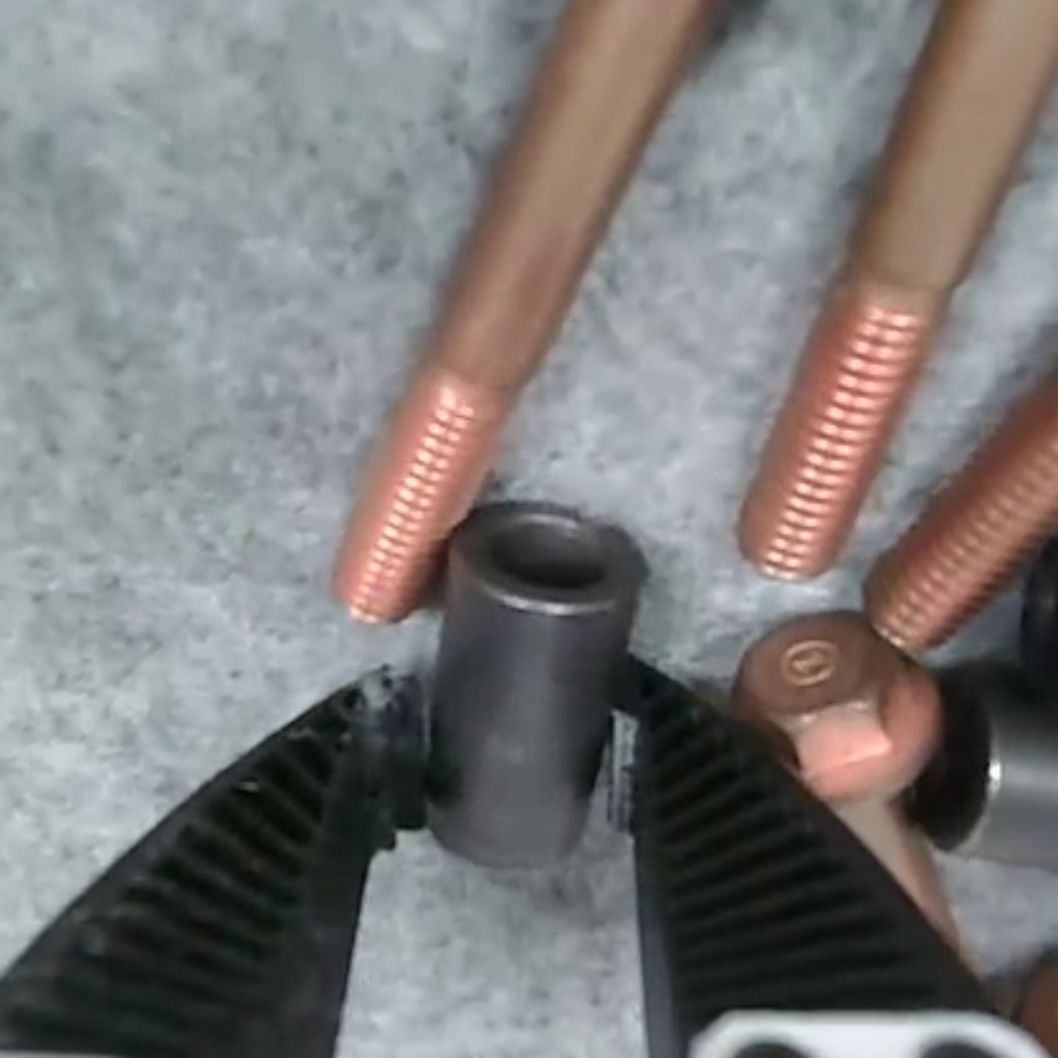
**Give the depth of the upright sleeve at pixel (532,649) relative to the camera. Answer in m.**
0.118 metres or so.

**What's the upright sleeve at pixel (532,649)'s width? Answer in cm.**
Approximately 2.0 centimetres.

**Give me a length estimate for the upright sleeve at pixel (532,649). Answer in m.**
About 0.041 metres.

